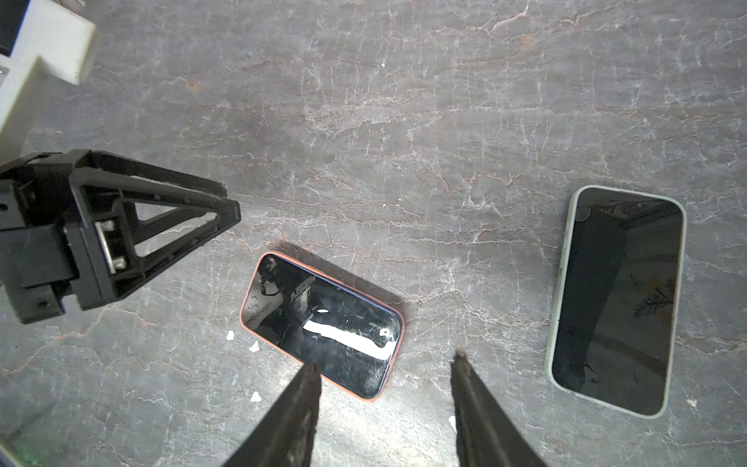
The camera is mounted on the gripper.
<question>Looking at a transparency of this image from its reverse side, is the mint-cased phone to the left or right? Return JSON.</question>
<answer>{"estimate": "left"}</answer>
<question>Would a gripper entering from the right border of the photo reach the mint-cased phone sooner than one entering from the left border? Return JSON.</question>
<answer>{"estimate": "yes"}</answer>
